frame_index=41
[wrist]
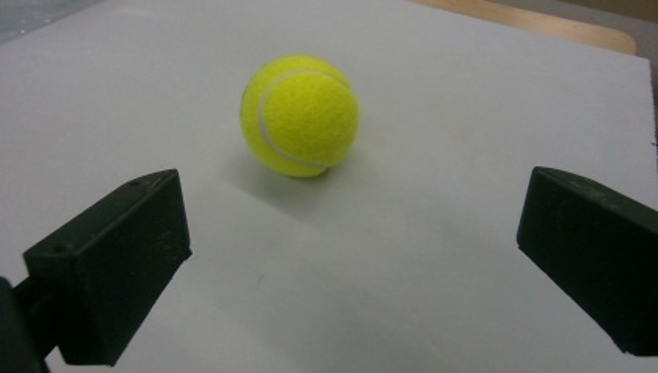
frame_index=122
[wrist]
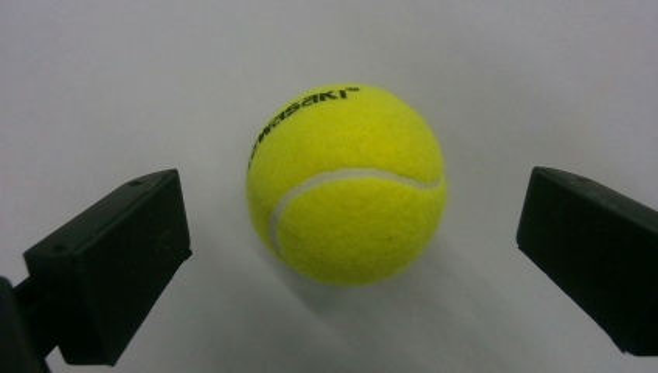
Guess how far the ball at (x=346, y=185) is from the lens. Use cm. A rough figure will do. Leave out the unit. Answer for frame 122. 9
